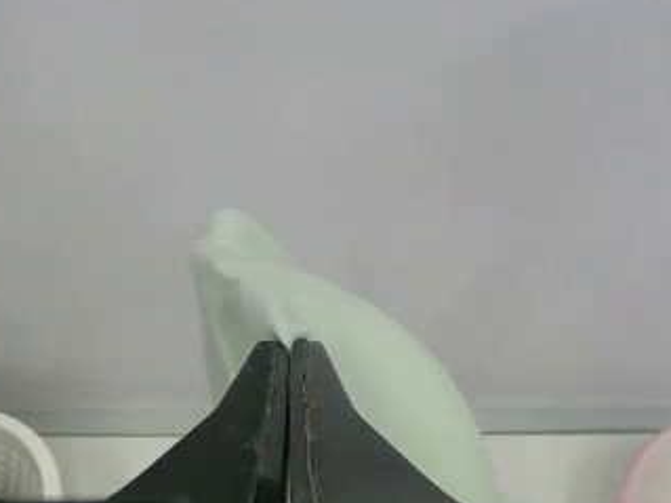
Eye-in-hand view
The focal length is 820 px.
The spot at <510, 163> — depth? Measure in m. 0.509m
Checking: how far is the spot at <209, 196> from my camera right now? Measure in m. 0.503m
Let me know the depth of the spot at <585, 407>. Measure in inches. 28.9in
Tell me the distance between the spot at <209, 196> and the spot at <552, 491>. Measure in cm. 37.4cm
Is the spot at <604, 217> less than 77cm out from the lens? Yes
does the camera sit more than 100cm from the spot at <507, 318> No
